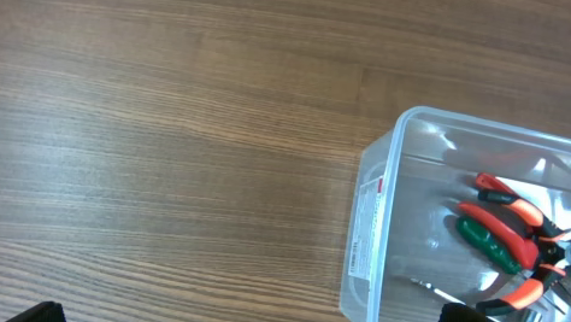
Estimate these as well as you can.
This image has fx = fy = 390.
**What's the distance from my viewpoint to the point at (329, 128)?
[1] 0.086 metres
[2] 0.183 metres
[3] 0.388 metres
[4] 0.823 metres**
3

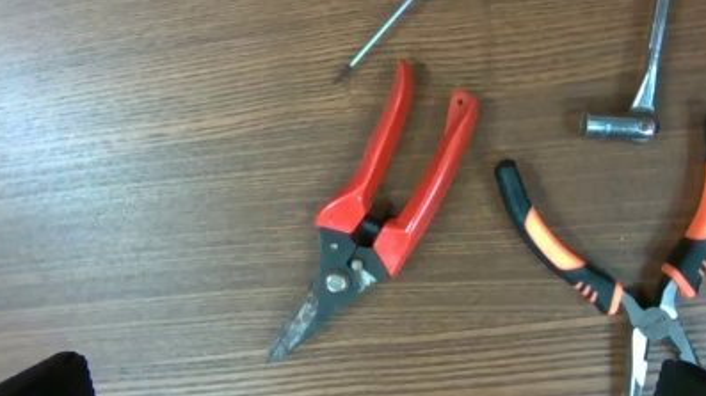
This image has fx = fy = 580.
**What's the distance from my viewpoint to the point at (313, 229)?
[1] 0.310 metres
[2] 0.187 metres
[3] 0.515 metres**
1

